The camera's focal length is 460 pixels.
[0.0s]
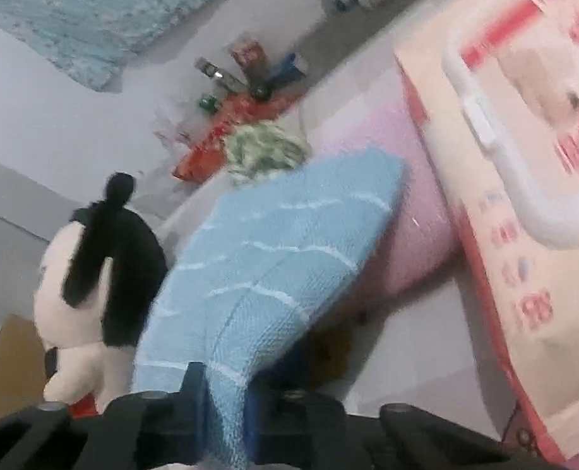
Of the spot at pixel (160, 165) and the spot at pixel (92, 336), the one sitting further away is the spot at pixel (160, 165).
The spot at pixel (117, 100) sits 68.7 inches from the camera.
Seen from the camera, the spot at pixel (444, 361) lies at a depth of 7.1 inches.
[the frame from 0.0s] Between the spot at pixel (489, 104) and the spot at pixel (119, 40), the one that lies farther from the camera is the spot at pixel (119, 40).
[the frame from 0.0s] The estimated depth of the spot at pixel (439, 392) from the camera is 6.9 inches.
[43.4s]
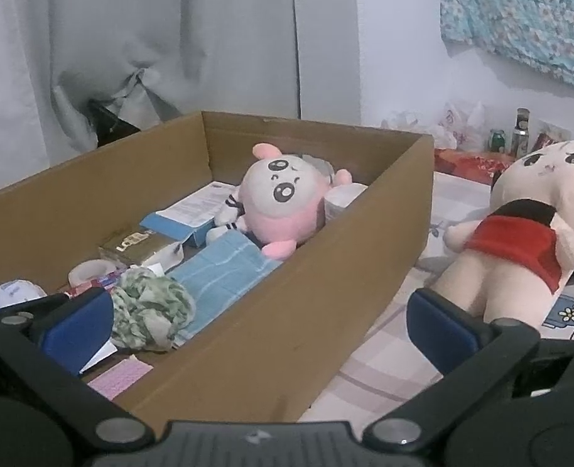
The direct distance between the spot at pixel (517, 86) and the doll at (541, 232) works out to 58.9 inches.
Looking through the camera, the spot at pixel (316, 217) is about 16.6 inches away.
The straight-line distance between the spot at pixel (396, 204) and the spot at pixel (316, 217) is 3.8 inches.
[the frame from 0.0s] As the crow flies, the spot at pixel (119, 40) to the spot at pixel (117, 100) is 11.3 inches.
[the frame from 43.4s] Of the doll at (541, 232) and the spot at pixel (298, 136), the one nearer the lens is the doll at (541, 232).
